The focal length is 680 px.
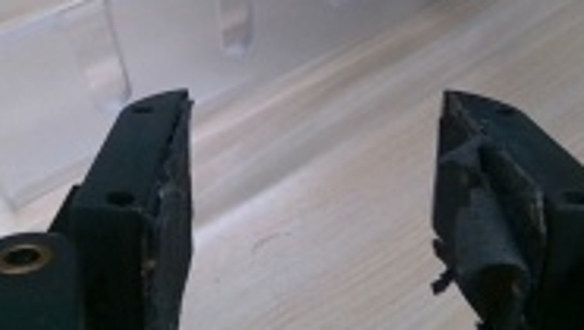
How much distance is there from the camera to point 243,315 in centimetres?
18.3

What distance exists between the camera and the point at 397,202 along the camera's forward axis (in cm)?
20.6

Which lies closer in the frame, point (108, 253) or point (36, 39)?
point (108, 253)

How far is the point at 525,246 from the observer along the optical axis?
0.268ft

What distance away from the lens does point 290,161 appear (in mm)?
210

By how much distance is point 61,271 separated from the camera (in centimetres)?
6.9

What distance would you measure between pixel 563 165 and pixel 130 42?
0.363 ft

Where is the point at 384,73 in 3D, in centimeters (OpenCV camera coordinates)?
(3.1, -3.1, 23.1)

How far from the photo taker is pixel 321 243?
0.197 meters

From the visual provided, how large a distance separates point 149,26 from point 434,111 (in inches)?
4.12

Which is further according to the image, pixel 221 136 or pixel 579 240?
pixel 221 136

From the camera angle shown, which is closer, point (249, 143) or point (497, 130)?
point (497, 130)

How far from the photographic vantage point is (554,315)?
80 millimetres

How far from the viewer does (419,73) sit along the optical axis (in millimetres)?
233

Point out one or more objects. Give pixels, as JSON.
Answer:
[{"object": "clear slotted acrylic rack", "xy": [111, 20]}]

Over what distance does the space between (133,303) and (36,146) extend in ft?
0.356

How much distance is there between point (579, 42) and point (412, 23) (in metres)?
0.061

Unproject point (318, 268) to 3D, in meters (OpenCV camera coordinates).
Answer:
(0.007, 0.028, 0.193)
